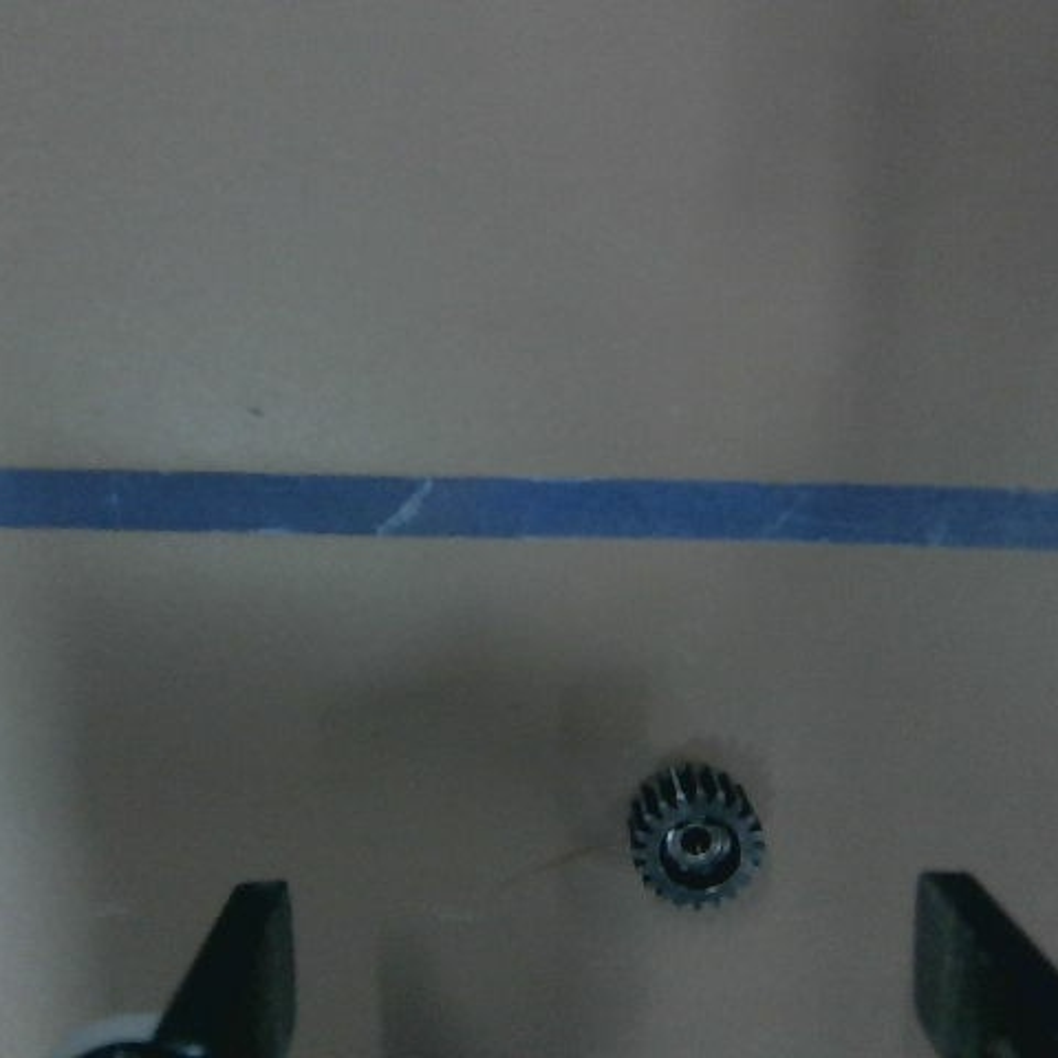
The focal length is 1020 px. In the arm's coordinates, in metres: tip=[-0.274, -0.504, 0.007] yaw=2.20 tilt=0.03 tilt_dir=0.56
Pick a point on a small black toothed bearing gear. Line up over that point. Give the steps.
Small black toothed bearing gear: pixel (695, 827)
Going straight down, the gripper lands at: (589, 847)
Error right in the image ≈ 0.017 m
Error up in the image ≈ 0.006 m
Image right, in the arm's axes = (cos(yaw), sin(yaw)) = (cos(2.20), sin(2.20)) = (-0.589, 0.808)
Image up, in the arm's axes = (-sin(yaw), cos(yaw)) = (-0.808, -0.589)
Move = error right * image right + error up * image up = 0.017 * (-0.589, 0.808) + 0.006 * (-0.808, -0.589) = (-0.015, 0.010) m
New position = tip + move = (-0.274, -0.504) + (-0.015, 0.010) = (-0.289, -0.494) m
Length of the move = sqrt((-0.015)^2 + 0.010^2) = 0.018 m
Lined up to begin with (within 0.02 m)? 0.018 < 0.02, so yes
